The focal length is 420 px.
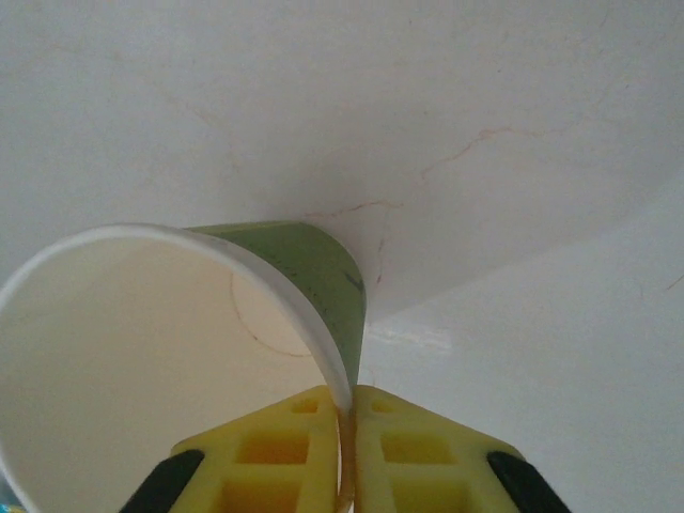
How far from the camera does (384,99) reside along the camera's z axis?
6.75 inches

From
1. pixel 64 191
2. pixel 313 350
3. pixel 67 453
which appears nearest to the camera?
pixel 313 350

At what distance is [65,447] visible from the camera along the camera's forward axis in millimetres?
109

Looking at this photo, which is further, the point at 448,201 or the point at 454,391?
the point at 454,391

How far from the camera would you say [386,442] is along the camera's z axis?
0.070 m

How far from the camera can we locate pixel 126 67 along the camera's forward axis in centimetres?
18.2

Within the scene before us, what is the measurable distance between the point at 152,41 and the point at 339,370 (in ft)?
0.555

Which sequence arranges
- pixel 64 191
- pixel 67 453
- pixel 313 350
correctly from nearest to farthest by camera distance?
pixel 313 350 → pixel 67 453 → pixel 64 191

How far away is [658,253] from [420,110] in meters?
0.116

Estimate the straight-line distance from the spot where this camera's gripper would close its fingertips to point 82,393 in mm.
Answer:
76

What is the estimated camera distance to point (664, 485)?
20.3 cm

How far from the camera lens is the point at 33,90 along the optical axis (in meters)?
0.191

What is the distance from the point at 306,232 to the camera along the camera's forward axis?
0.544ft

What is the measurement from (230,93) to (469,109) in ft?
0.329

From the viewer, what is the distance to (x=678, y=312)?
0.587 feet

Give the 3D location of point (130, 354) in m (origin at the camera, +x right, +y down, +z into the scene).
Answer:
(-0.066, 0.031, 0.131)

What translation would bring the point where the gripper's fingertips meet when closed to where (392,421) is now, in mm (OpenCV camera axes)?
(8, -5, -20)

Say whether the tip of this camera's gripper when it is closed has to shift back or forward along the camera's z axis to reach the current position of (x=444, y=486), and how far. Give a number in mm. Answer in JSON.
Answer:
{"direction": "back", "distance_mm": 35}

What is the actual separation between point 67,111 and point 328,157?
123 mm

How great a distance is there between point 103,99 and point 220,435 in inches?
7.01

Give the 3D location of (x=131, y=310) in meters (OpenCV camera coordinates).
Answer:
(-0.064, 0.017, 0.129)

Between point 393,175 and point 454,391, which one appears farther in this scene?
point 454,391

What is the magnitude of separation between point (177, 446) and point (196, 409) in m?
0.084

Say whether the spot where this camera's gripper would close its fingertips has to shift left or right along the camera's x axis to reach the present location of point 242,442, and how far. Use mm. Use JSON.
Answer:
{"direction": "left", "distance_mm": 17}

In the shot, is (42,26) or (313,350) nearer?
(313,350)

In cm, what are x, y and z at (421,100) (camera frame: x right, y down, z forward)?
(3.3, -6.3, 16.9)

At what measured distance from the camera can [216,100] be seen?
0.593 feet
